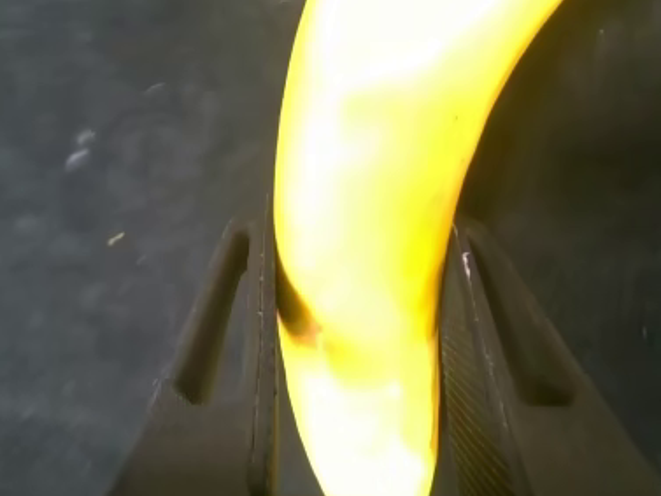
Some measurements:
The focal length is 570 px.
### How far does the camera sit from the surface at (540, 351)?
a: 8.9 cm
b: 17.0 cm
a

### What's nearer the camera in this picture, the surface at (553, 481) or the surface at (132, 184)?
a: the surface at (553, 481)
b: the surface at (132, 184)
a

### Pick the farther one: the surface at (283, 267) or the surface at (602, 186).
a: the surface at (602, 186)
b: the surface at (283, 267)
a

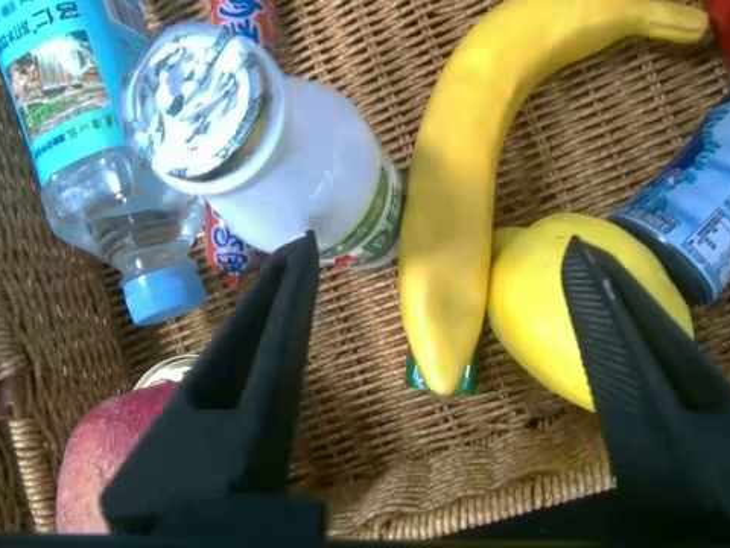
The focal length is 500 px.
### How far does the camera sit from the surface at (265, 29)?
a: 35.1 cm
b: 24.0 cm
b

### What's nearer the camera in this picture, the surface at (69, 477) or the surface at (688, 471)?
a: the surface at (69, 477)
b: the surface at (688, 471)
b

### Pick the farther one: the surface at (359, 341) or the surface at (460, 344).
a: the surface at (359, 341)
b: the surface at (460, 344)
a

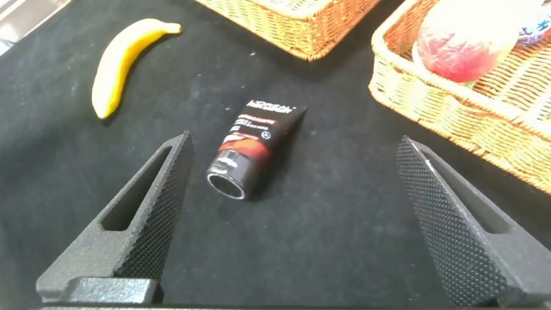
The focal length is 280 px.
### How far does the camera sit from the surface at (439, 14)?
a: 36.1 cm
b: 20.8 cm
b

### What's nearer the camera in this picture, the surface at (14, 129) or the surface at (362, 92)?
a: the surface at (14, 129)
b: the surface at (362, 92)
b

### Pick the farther one: the surface at (491, 57) or the surface at (312, 195).
a: the surface at (491, 57)
b: the surface at (312, 195)
b

